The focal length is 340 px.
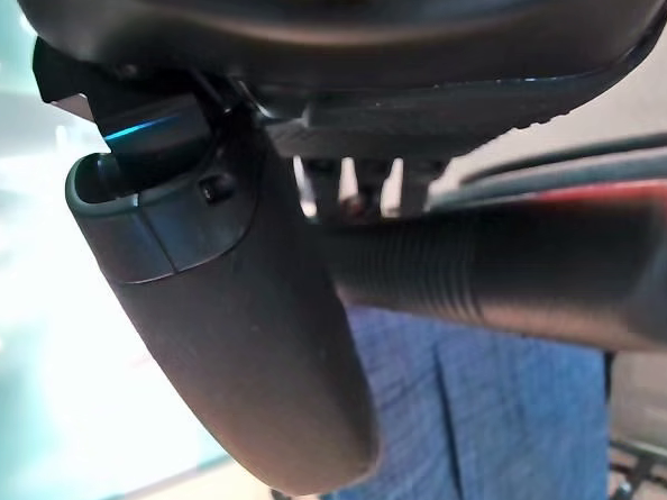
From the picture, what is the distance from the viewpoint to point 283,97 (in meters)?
0.06

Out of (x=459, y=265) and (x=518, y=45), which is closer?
(x=518, y=45)

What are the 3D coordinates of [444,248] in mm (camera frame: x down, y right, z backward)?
(0, 37, -114)

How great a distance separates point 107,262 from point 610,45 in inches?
3.84

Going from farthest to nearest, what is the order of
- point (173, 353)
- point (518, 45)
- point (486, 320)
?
point (486, 320) > point (173, 353) > point (518, 45)

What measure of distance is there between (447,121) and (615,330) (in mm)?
74

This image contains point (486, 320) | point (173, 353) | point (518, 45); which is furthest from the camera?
point (486, 320)

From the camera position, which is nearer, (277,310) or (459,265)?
(277,310)

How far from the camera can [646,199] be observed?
8.4cm

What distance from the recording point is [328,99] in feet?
0.20

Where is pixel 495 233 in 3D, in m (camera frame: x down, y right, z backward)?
(-0.005, 0.051, -0.106)

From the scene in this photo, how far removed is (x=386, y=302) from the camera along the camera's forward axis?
13.0 centimetres

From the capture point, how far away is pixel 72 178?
6.2cm

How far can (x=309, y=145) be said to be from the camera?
89mm

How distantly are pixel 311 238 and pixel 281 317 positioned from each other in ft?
0.06

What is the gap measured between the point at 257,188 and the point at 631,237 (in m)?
0.09

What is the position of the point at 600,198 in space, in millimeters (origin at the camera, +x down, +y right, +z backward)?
(-14, 73, -92)

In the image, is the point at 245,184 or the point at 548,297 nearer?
the point at 245,184

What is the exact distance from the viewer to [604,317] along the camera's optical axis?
0.294 feet

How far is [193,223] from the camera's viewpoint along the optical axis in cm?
6.2

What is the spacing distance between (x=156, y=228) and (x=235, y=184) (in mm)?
16

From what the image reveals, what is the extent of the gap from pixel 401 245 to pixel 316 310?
57 millimetres

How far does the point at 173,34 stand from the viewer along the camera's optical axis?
52mm
